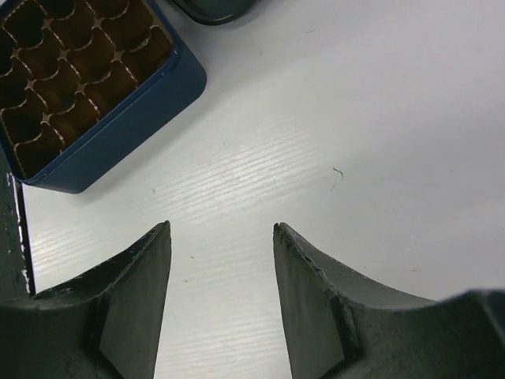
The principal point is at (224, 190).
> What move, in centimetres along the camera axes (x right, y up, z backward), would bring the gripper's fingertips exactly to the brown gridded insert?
(-13.6, 14.2, -15.6)
